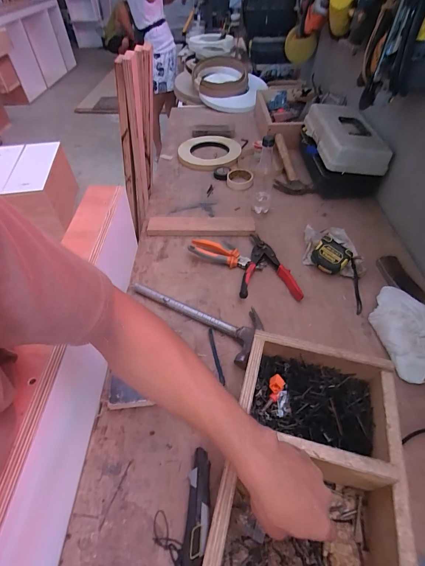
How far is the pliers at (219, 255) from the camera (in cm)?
75.0
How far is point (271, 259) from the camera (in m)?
0.707
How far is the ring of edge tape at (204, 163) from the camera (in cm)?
109.8
